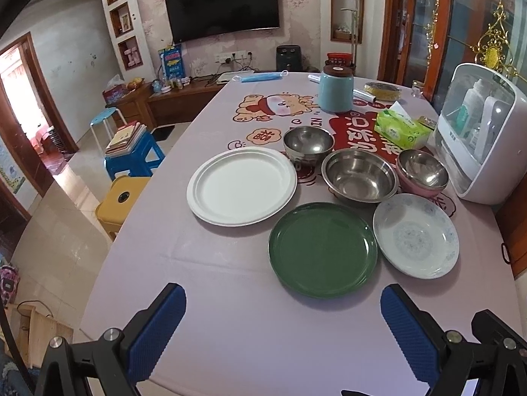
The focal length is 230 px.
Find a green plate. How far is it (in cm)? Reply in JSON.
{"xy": [323, 249], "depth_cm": 36.6}
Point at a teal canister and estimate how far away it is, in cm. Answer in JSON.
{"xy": [335, 98], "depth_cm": 59.8}
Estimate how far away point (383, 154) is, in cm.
51.9
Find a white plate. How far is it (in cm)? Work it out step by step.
Pixel: (243, 186)
Endpoints: (187, 200), (296, 173)
Apparent size = sqrt((296 - 187)**2 + (200 - 173)**2) = 112 px
Physical size ~ 22.5 cm
Distance from the camera = focal length * physical size / apparent size = 230 * 22.5 / 112 = 46.2 cm
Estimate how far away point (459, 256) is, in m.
0.341
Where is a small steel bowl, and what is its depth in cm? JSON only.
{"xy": [356, 175], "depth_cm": 46.2}
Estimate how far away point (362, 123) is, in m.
0.606
